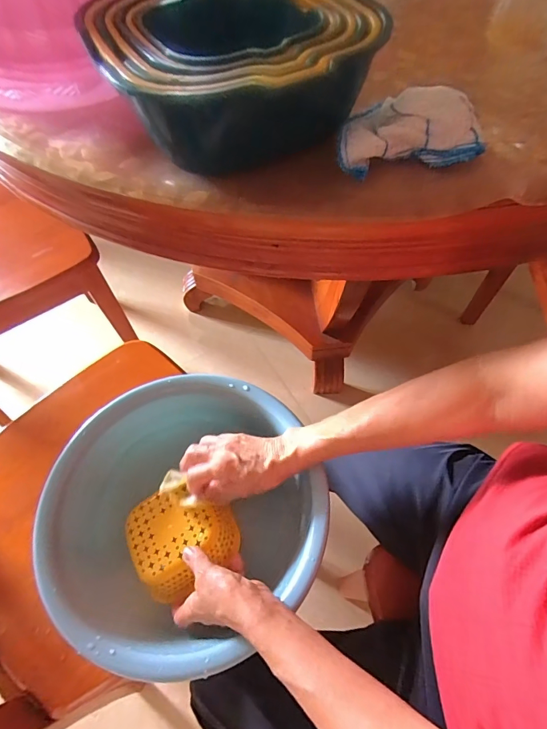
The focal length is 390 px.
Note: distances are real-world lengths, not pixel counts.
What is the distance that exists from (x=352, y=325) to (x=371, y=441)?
1.958 feet

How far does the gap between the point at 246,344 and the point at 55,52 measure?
2.816ft

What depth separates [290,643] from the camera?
30.7cm

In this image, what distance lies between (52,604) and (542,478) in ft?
1.572

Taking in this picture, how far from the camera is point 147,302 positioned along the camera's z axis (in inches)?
51.91

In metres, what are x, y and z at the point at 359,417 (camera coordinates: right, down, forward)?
(0.090, 0.056, 0.404)

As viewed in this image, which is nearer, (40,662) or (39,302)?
(40,662)

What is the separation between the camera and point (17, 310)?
815 millimetres

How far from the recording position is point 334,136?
356 mm

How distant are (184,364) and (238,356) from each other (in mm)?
161

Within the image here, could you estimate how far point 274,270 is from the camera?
0.388 meters

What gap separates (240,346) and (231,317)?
0.351 feet

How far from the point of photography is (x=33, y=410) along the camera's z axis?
61.3cm

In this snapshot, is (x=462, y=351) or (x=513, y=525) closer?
(x=513, y=525)

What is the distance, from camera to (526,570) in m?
0.273

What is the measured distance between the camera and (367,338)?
1.294 metres

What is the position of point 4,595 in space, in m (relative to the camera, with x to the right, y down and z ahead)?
(-0.338, 0.290, 0.478)

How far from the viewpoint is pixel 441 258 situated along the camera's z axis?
36.8 cm

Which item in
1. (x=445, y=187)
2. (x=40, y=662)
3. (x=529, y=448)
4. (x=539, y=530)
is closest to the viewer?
(x=539, y=530)

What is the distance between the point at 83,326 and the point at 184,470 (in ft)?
3.405

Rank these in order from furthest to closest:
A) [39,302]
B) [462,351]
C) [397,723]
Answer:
[462,351], [39,302], [397,723]

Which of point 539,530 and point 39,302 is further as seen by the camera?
point 39,302

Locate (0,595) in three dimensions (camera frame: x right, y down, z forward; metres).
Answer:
(-0.344, 0.291, 0.479)
